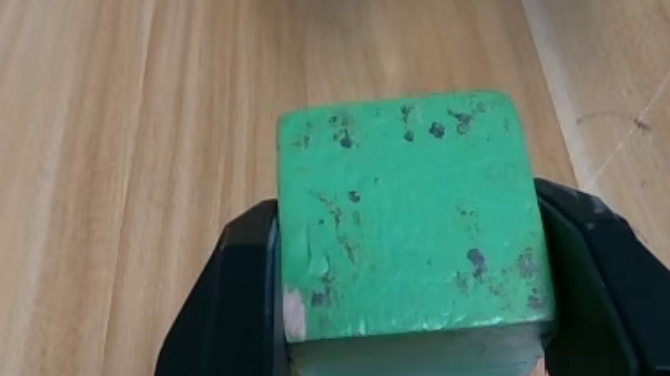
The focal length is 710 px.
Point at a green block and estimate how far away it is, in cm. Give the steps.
Position in the image: (412, 246)
Edges: (282, 254), (541, 234)
Size in pixels = sqrt((541 - 282)**2 + (254 - 234)**2) = 260 px
Real size ~ 3.8 cm
Depth = focal length * real size / size in pixels = 710 * 3.8 / 260 = 10.4 cm
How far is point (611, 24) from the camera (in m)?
0.25
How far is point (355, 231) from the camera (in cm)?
10.7
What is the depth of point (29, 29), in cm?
26.7
